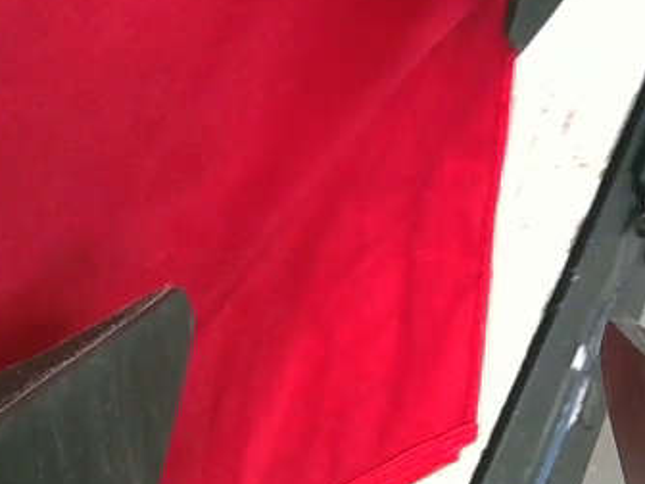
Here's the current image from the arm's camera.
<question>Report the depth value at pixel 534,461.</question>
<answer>39.3 centimetres</answer>
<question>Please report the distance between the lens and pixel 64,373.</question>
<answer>11.1 centimetres</answer>
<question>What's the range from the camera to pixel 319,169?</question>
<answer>21.9 centimetres</answer>
